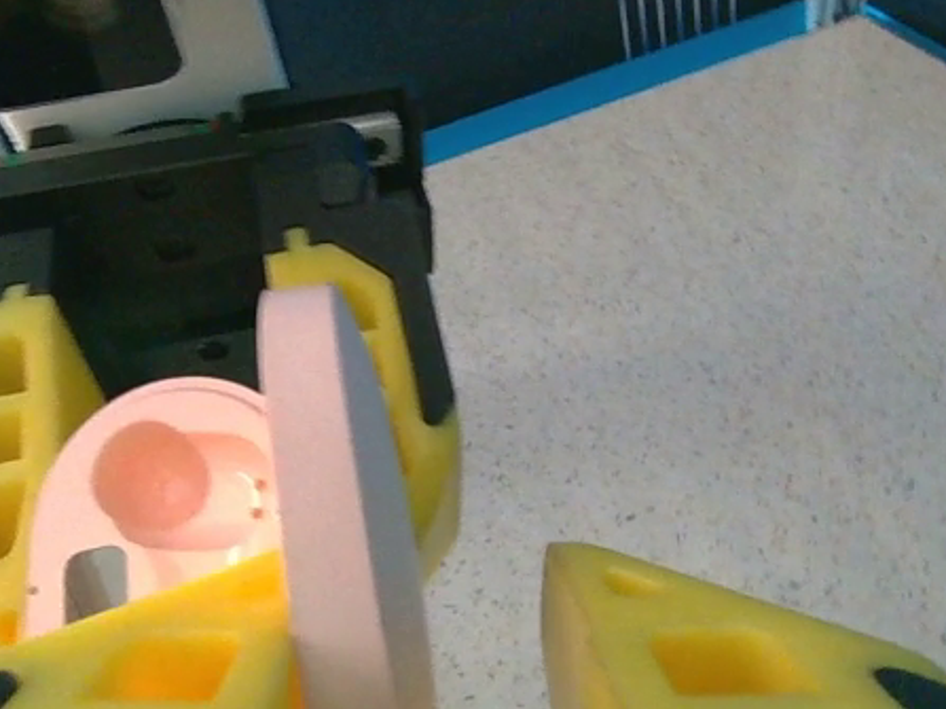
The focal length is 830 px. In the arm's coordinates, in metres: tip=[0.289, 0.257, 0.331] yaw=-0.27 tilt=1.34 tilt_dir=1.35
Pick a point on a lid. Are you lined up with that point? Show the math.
Lid: pixel (350, 547)
Spot straight below the gripper: (438, 584)
Error right in the image ≈ -0.003 m
Error up in the image ≈ -0.009 m (as if seen from straight overhead; perspective puts the point's pixel above the landing spot)
Image right, in the arm's axes = (cos(yaw), sin(yaw)) = (cos(-0.27), sin(-0.27)) = (0.964, -0.267)
Image up, in the arm's axes = (-sin(yaw), cos(yaw)) = (0.267, 0.964)
Move = error right * image right + error up * image up = -0.003 * (0.964, -0.267) + (-0.009) * (0.267, 0.964) = (-0.005, -0.008) m
New position = tip + move = (0.289, 0.257) + (-0.005, -0.008) = (0.284, 0.249) m
Distance to move = sqrt((-0.005)^2 + (-0.008)^2) = 0.009 m
Lined up (within 0.02 m)? 0.009 < 0.02, so yes
